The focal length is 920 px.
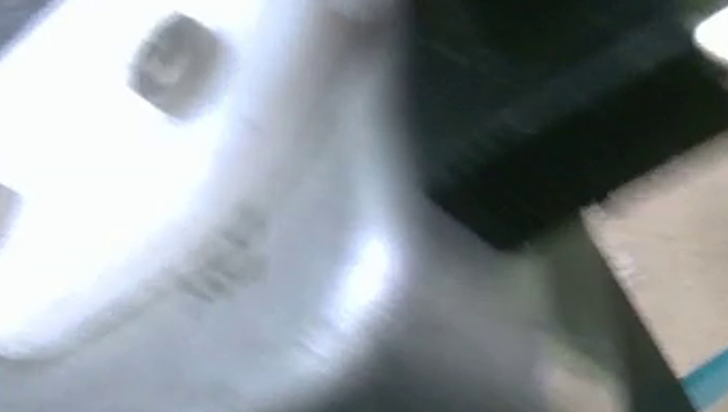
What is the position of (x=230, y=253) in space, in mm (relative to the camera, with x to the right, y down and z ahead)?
(-7, 3, 53)

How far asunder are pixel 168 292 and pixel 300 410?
0.038ft

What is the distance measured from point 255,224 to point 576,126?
0.060ft

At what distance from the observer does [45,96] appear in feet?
0.23

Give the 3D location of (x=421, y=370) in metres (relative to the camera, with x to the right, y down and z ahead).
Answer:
(0.003, 0.009, 0.048)

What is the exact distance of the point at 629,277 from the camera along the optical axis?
28.9 cm

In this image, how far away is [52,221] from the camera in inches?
2.45

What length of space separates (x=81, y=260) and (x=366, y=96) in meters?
0.02

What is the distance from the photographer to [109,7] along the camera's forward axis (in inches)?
2.66

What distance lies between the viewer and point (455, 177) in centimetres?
5.0

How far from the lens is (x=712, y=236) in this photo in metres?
0.28

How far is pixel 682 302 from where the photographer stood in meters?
0.28

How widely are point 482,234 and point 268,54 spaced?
16mm

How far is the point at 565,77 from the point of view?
49mm

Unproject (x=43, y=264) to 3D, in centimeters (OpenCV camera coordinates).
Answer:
(-2.0, 0.4, 6.1)

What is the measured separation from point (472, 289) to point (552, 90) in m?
0.01

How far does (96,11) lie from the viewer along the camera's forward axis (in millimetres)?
69
